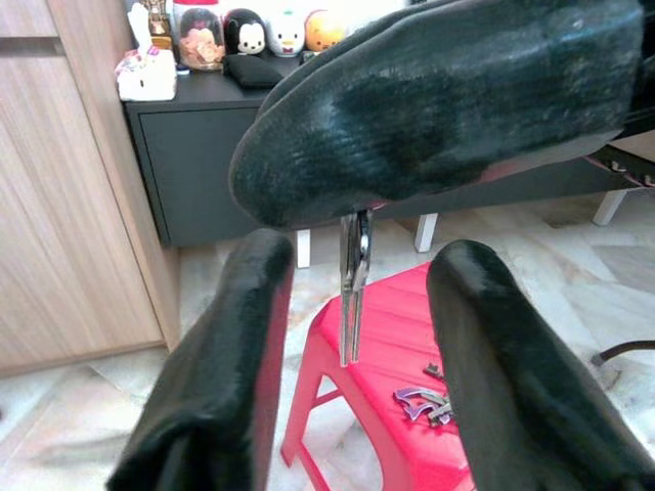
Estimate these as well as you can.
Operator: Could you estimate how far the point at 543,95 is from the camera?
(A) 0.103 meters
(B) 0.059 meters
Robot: (B) 0.059 meters
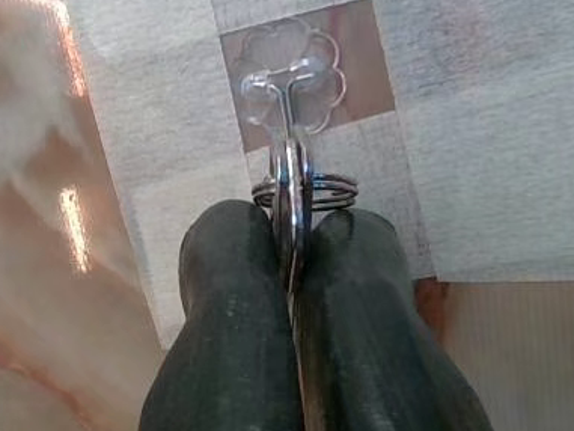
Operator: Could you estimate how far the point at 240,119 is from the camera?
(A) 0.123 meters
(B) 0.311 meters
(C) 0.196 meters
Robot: (A) 0.123 meters
